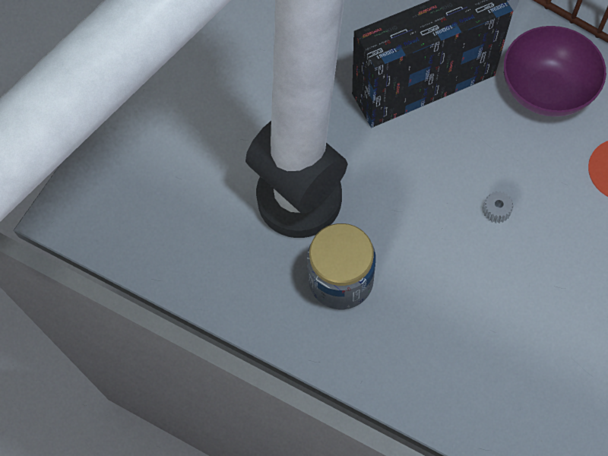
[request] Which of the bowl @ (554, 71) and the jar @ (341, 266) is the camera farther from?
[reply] The bowl
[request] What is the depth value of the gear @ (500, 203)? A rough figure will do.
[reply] ~1.3 m
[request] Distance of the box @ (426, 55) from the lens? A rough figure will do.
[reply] ~1.3 m
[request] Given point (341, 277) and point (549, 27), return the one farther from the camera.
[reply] Point (549, 27)
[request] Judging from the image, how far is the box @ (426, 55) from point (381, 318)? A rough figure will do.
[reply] ~0.4 m
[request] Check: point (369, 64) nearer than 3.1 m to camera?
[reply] Yes
